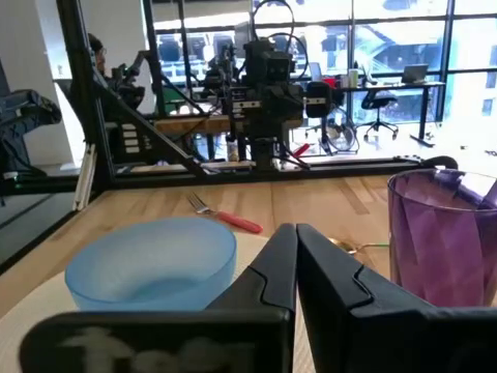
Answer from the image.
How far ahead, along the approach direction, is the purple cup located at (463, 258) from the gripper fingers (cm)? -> 7.8 cm more.
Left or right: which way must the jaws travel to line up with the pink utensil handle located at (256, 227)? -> Easy: left.
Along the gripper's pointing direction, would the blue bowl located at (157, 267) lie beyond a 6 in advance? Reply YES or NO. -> YES.
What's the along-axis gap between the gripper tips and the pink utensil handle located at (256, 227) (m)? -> About 0.386 m.
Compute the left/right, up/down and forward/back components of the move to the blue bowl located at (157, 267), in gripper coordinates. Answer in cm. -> Shift 14.9 cm left, 18.8 cm down and 25.9 cm forward.
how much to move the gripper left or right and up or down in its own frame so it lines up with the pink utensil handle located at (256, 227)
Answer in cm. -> Shift 3.2 cm left and 19.9 cm down.
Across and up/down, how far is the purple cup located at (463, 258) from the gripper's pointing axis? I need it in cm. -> It's 10.6 cm right and 5.7 cm down.
